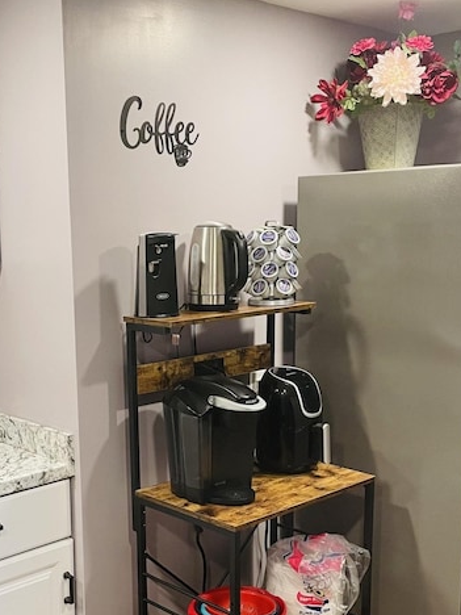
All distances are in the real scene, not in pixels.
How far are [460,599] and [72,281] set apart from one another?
1.43 m

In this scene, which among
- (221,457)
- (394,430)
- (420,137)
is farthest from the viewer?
(420,137)

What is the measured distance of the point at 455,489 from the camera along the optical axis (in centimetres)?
244

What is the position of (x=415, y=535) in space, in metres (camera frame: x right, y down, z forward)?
(0.55, 0.68, 2.54)

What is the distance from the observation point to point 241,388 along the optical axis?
7.39ft

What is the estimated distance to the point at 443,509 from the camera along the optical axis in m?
2.47

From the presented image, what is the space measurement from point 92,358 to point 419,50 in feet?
4.48

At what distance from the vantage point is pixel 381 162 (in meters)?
2.83

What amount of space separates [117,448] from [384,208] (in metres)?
1.04

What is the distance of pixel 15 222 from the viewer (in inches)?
94.1

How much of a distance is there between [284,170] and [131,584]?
1385 mm

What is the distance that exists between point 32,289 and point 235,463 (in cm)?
73

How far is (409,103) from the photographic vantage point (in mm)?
2753

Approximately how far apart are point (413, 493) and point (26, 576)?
45.3 inches

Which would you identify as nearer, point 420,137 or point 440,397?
point 440,397

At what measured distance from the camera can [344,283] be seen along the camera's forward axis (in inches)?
106

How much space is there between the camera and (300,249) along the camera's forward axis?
2.80 metres

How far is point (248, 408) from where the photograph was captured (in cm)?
219

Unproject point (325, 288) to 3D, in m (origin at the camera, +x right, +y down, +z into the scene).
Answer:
(0.30, -0.06, 2.76)

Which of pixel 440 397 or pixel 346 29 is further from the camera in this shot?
pixel 346 29

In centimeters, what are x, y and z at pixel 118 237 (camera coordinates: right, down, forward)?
(-30, -19, 232)

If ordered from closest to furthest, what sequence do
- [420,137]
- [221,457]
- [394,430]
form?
[221,457] → [394,430] → [420,137]
